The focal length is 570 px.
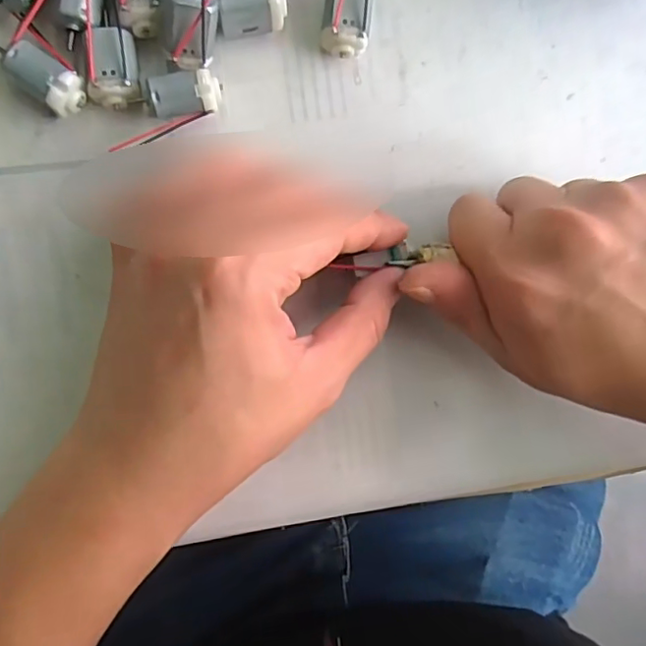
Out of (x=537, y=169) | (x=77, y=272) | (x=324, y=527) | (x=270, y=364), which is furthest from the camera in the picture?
(x=324, y=527)

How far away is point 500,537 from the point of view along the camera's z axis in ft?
1.308

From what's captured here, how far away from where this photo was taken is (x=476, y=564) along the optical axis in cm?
39.6

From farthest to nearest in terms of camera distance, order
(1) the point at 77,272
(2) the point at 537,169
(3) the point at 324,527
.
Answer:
(3) the point at 324,527, (2) the point at 537,169, (1) the point at 77,272

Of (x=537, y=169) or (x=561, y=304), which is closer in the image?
(x=561, y=304)

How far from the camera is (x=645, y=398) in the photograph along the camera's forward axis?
204 millimetres

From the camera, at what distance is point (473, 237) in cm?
21.6

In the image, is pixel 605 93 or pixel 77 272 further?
pixel 605 93

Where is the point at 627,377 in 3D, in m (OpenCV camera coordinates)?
(0.108, 0.019, 0.202)

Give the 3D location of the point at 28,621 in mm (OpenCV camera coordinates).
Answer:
(-93, 95, 182)

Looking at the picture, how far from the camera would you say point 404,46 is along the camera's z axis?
0.249 metres

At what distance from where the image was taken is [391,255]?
23.6 cm

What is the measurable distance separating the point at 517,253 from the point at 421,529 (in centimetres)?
25.9

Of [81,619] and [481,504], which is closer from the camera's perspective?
[81,619]

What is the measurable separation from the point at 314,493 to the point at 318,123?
0.523ft

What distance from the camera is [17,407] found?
230mm

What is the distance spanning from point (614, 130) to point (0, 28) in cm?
26.5

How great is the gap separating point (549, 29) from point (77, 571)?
0.937 feet

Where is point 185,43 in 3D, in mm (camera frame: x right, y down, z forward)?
(-52, -107, 218)

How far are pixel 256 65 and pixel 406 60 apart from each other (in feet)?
0.215

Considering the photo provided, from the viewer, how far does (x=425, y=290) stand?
0.212m

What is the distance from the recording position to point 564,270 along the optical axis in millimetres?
195
